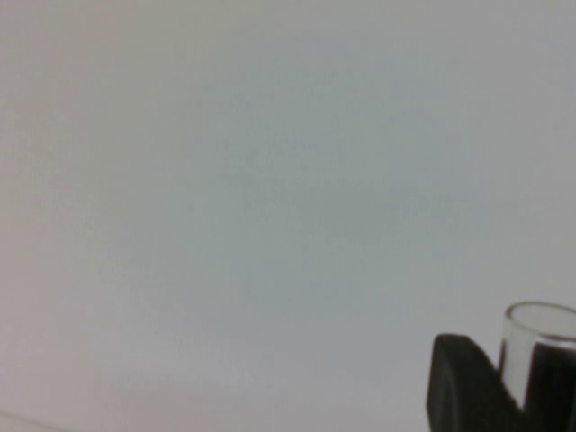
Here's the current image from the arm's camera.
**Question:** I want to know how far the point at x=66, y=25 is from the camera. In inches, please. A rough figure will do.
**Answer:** 13 inches

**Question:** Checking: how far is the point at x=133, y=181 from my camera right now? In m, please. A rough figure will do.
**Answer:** 0.36 metres

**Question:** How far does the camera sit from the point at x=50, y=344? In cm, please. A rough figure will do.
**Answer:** 42 centimetres

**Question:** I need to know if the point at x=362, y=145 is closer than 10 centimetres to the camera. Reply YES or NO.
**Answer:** NO

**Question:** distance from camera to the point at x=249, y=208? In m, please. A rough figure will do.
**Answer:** 0.34 metres

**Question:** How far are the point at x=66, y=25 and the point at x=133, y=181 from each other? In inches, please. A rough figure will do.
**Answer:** 4 inches

